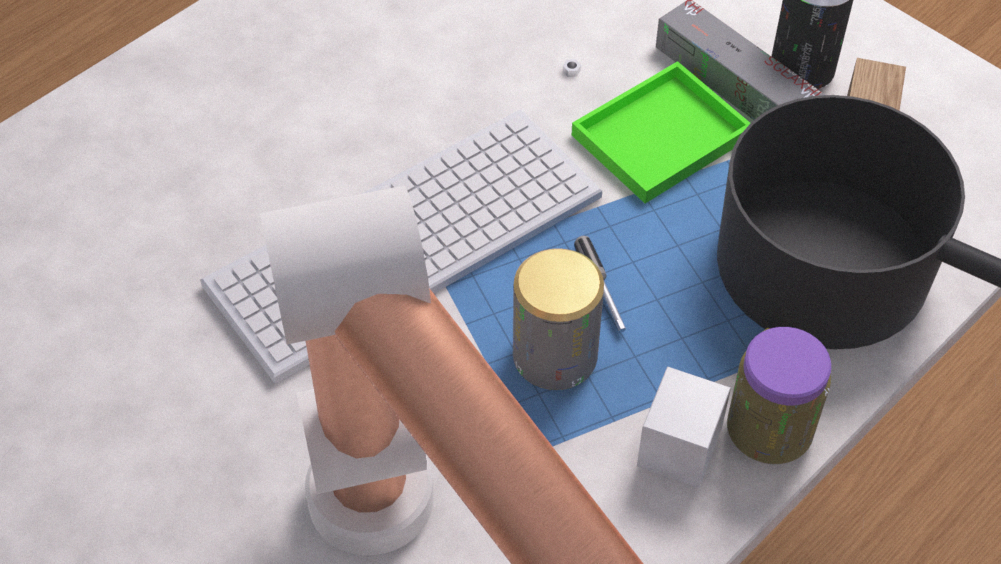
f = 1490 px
The photo places the can at 557,318 at a depth of 1.19 metres.
The screwdriver at 590,252 sits 1.35 metres from the camera.
From the lens, the box at 683,426 is about 1.18 metres away.
The point at 896,3 is at a depth of 2.60 metres.
The photo places the point at 296,417 at a depth of 1.26 metres.
The real-world distance between the box at 683,426 and the point at 896,3 is approximately 1.63 metres.
The depth at the point at 387,147 is 1.45 metres.
